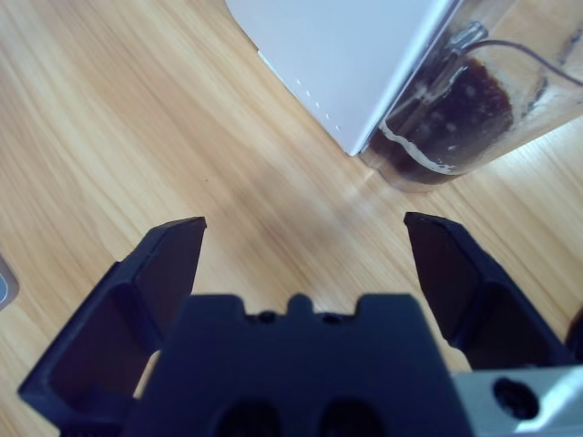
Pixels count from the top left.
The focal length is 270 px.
Operator: Which of the spot at x=404, y=153 and the spot at x=312, y=13 is the camera farther from?
Robot: the spot at x=404, y=153
Operator: How far into the scene is the spot at x=463, y=102, counting from the camera (centimetres)?
Robot: 12.1 centimeters
Operator: Depth to the spot at x=218, y=63, please. Report lengths in centimetres.
Robot: 23.2 centimeters
Operator: what depth is the spot at x=382, y=288 at
Report lengths in centimetres.
Robot: 21.6 centimeters
